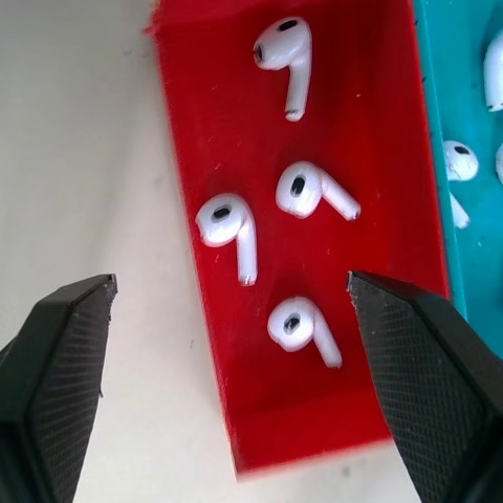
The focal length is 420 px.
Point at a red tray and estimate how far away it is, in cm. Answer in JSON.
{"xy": [367, 130], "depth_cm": 17.1}
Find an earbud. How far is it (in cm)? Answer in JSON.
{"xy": [283, 46], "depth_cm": 15.3}
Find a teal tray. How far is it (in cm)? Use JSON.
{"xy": [502, 238], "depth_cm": 17.6}
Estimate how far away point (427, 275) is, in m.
0.152
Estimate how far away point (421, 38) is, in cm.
14.4
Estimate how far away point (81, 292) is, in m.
0.084
